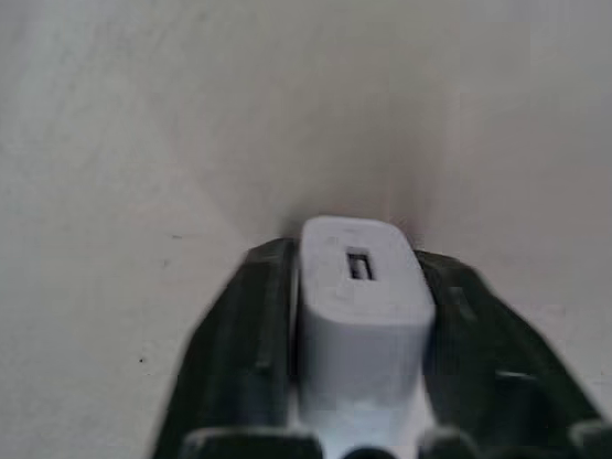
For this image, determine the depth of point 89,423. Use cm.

Looks like 14.3 cm.

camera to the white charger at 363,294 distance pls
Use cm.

Looks like 7.8 cm.

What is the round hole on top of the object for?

The hole isn't round; it's rectangular

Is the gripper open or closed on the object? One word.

Closed

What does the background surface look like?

Plain, pale grey, with small dark specks

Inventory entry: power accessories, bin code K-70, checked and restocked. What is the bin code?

K-70

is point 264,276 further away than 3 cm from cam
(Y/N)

Y

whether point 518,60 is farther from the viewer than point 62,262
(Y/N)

N

